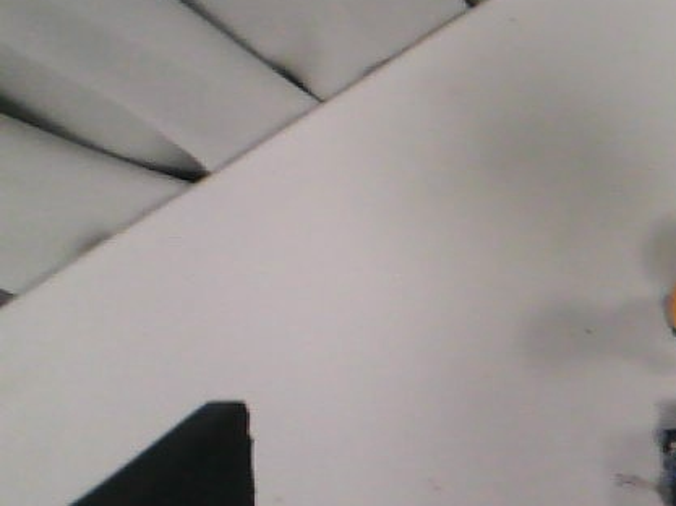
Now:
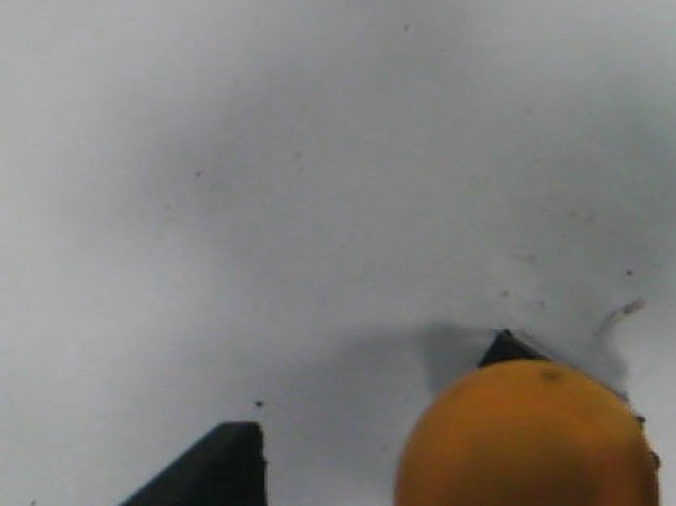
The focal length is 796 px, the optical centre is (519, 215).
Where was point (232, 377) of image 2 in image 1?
[577, 328]
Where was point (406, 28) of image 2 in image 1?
[650, 175]
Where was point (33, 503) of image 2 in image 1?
[488, 387]
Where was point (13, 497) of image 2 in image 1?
[480, 385]
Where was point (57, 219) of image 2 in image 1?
[499, 263]
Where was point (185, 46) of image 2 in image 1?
[554, 188]
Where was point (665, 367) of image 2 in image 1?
out of view
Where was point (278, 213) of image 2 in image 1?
[595, 256]
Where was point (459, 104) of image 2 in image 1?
out of view
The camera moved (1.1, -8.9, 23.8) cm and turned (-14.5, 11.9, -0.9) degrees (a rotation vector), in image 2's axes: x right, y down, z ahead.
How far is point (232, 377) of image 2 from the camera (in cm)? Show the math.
Same point in image 1: (577, 328)
Lens distortion: small
Without the rotation = (577, 328) rotated by (14.5, -11.9, 0.9) degrees = (410, 124)
Shift in y = 124 − 377 = -253 px
Pixels from centre = 124 − 215 = -91 px
Depth = (focal length × move down − pixels from centre × move ahead) ÷ shift = (796 × (-8.9) − (-91) × 23.8) ÷ (-253) = (-7084.4 − (-2165.8)) ÷ (-253) = -4918.6 ÷ (-253) = 19.4 cm
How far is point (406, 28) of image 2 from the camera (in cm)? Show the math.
Same point in image 1: (650, 175)
Lens distortion: small
Without the rotation = (650, 175) rotated by (14.5, -11.9, 0.9) degrees = (487, -32)
Shift in x = 487 − 406 = 81 px
Pixels from centre = 487 − 519 = -32 px
Depth = (focal length × move right − pixels from centre × move ahead) ÷ shift = (796 × 1.1 − (-32) × 23.8) ÷ 81 = (875.6 − (-761.6)) ÷ 81 = 1637.2 ÷ 81 = 20.2 cm
